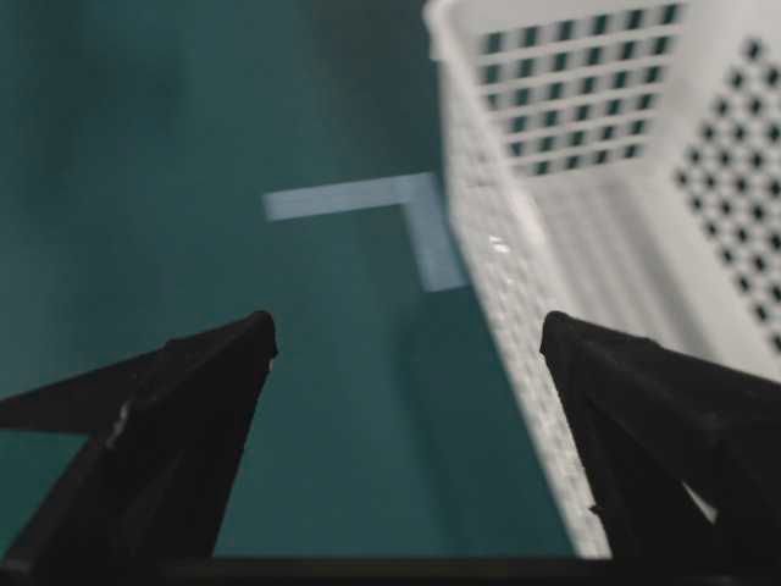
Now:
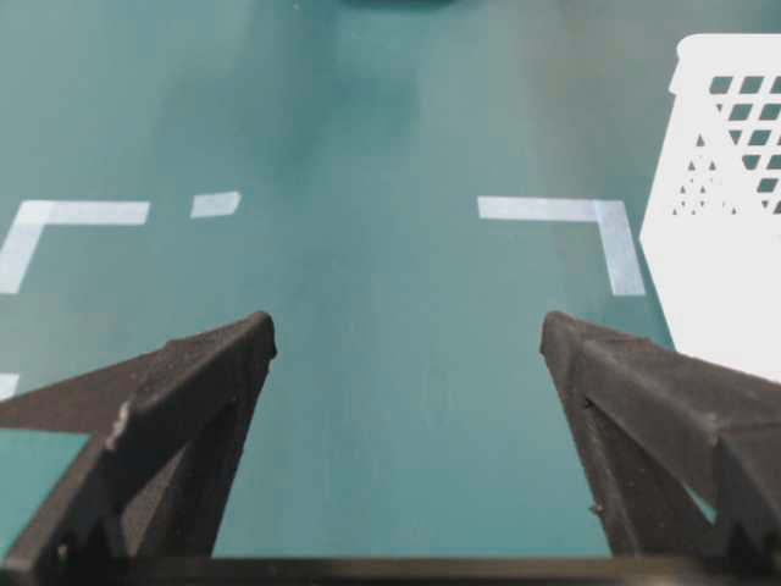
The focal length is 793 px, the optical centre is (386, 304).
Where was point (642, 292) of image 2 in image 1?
[459, 283]
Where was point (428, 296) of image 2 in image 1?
hidden
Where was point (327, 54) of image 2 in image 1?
[77, 35]
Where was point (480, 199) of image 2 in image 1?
[270, 196]
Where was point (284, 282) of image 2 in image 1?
[46, 343]
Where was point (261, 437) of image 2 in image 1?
hidden
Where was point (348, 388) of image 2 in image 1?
hidden
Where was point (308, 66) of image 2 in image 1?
[55, 55]
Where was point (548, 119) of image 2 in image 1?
[342, 81]
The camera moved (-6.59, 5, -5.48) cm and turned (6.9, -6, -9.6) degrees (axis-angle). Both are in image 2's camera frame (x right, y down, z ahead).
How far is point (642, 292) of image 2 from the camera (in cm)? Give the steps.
Match in image 1: (459, 283)
Lens distortion: small
Without the rotation = (459, 283) rotated by (-6.9, 6, 9.6) degrees = (539, 399)
Disparity in y = 399 − 292 = 107 px
Pixels from centre = 399 − 304 = 95 px
Depth = (focal length × move down − pixels from centre × move ahead) / disparity = (793 × 5 − 95 × (-5.48)) / 107 = (3965 − (-520.6)) / 107 = 4485.6 / 107 = 41.9 cm
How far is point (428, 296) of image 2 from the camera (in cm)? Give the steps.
Match in image 1: hidden, so can't triangulate
Depth by eye ≈ 42.1 cm
